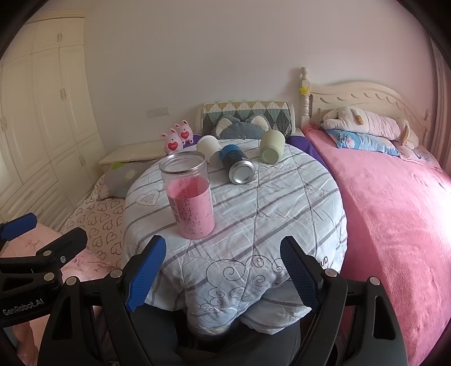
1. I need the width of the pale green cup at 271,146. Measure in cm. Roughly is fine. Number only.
7
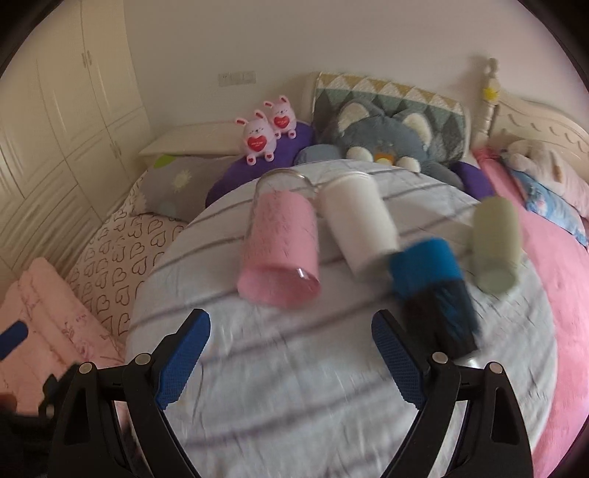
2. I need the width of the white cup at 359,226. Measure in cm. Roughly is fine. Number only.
6
